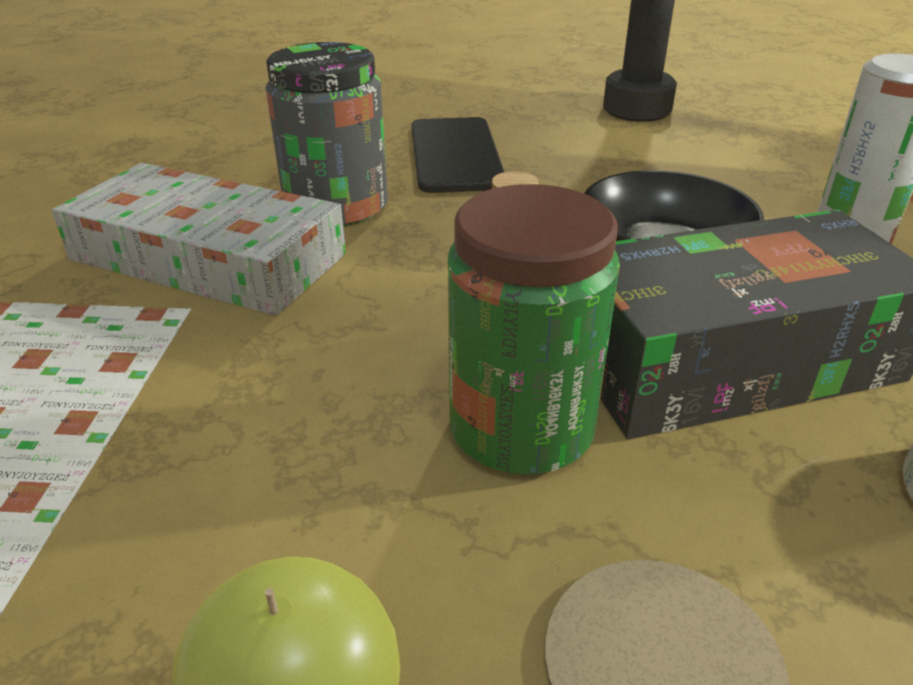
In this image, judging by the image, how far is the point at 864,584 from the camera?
32.0cm

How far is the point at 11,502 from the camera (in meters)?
0.358

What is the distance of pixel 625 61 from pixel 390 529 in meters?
0.583

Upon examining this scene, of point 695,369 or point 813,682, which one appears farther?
point 695,369

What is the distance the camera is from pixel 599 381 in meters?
0.355

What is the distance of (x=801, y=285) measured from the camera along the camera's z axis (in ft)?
1.277

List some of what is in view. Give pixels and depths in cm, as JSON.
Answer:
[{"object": "jar", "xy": [329, 126], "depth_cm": 52.7}]

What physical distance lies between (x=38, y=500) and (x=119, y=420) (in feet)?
0.194

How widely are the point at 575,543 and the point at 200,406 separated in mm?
217

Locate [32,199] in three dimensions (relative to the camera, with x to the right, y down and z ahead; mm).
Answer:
(-352, -119, 622)

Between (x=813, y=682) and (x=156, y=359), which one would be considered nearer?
(x=813, y=682)

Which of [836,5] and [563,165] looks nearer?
[563,165]

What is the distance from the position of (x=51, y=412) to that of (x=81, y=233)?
16.2 centimetres

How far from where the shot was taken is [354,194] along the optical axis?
563mm

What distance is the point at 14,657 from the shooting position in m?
0.294

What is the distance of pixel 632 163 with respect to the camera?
2.222 ft

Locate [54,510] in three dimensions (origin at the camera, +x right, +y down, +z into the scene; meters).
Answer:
(-0.190, 0.079, 0.354)

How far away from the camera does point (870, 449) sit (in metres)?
0.386
